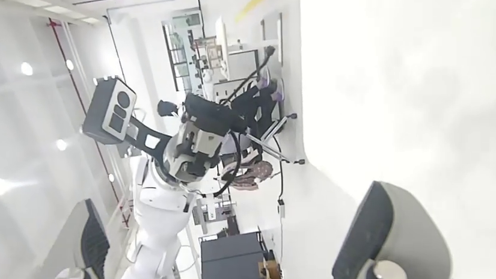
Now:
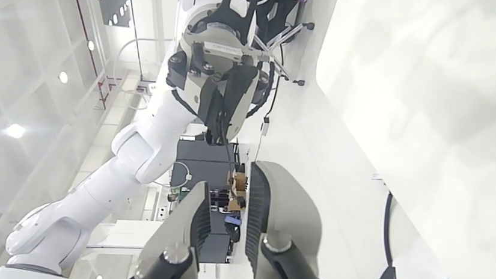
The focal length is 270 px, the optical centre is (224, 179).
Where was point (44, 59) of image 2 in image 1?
[72, 199]
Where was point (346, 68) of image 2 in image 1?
[328, 146]
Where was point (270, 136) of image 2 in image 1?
[289, 216]
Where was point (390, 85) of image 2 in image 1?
[366, 152]
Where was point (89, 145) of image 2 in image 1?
[116, 268]
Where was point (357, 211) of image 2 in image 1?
hidden
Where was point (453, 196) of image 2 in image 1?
[461, 234]
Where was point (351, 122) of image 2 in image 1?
[349, 189]
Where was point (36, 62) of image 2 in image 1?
[66, 203]
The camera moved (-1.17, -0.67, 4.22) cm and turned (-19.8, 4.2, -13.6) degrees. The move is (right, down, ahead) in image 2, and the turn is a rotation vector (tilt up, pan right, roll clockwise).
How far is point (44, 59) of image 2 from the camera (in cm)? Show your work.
In image 1: (72, 199)
Lens distortion: small
With the camera's turn undone = (72, 199) rotated by (19.8, -4.2, 13.6) degrees = (46, 59)
Shift in x = 46 - 44 = 2 px, too small to triangulate
Depth by eye ≈ 543.0 cm
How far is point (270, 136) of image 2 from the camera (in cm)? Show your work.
In image 1: (289, 216)
Lens distortion: small
With the camera's turn undone = (289, 216) rotated by (19.8, -4.2, 13.6) degrees = (269, 135)
Shift in x = 269 - 270 = -1 px, too small to triangulate
Depth by eye ≈ 361.7 cm
